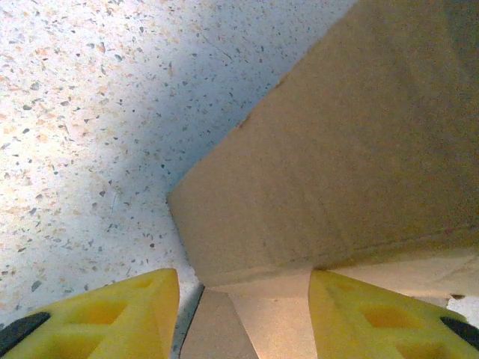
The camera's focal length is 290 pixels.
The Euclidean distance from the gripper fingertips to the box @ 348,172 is five centimetres.
